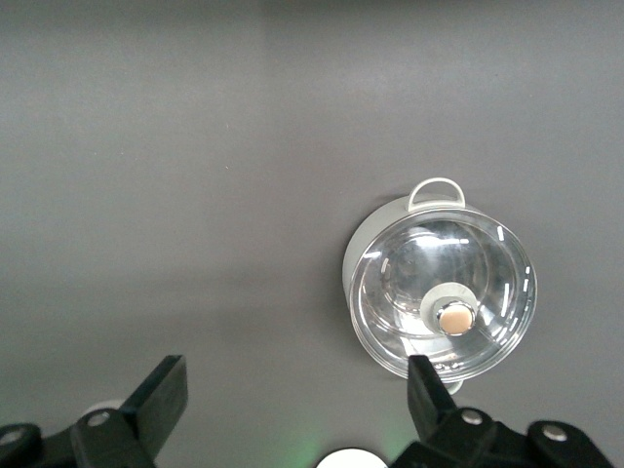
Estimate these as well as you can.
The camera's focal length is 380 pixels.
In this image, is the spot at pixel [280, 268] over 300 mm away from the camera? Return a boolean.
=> true
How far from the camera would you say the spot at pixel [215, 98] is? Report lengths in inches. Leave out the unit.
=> 21.8
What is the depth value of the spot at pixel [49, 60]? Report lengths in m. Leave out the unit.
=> 0.544
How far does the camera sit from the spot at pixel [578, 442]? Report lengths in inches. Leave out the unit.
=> 3.6
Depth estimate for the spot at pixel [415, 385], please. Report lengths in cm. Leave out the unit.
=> 13.7
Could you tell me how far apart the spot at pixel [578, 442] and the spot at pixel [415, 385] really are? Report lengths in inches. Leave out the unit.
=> 2.1
